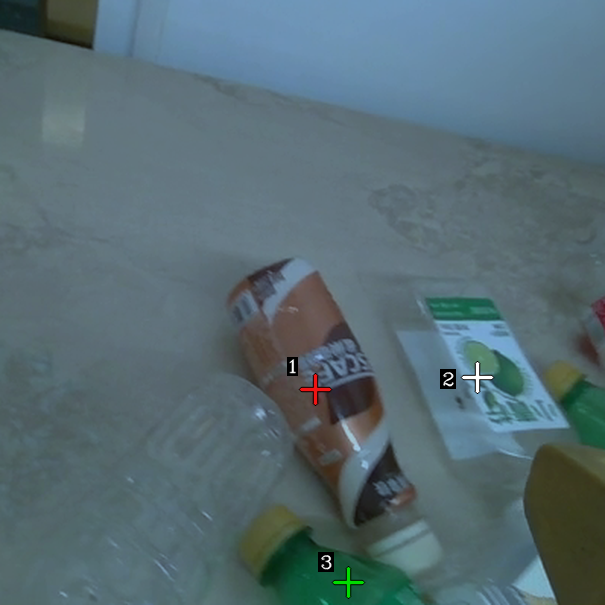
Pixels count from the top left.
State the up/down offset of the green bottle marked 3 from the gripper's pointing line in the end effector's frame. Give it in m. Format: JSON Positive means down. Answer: {"down_m": 0.145}
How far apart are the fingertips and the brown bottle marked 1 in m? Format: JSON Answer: {"result_m": 0.204}
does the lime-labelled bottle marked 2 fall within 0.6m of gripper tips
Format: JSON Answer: {"result": true}
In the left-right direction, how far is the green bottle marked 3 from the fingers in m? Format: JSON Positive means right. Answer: {"right_m": 0.049}
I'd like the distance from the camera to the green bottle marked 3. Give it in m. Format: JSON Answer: {"result_m": 0.232}
